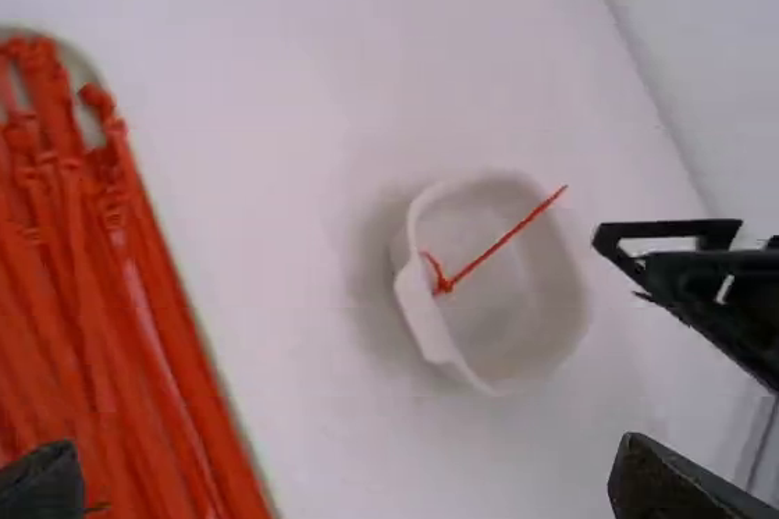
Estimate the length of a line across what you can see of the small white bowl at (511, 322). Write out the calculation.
Physical size: about 15.4 cm
Edges: (465, 181), (513, 392)
Size in pixels = sqrt((513 - 465)^2 + (392 - 181)^2) = 216 px
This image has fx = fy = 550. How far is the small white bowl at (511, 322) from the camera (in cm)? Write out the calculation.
Distance = focal length * physical size / size in pixels = 550 * 15.4 / 216 = 39.2 cm
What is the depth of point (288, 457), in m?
0.28
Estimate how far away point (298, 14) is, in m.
0.39
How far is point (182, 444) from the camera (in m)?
0.24
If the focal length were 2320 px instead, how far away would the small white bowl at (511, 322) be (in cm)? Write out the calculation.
Distance = focal length * physical size / size in pixels = 2320 * 15.4 / 216 = 165.4 cm
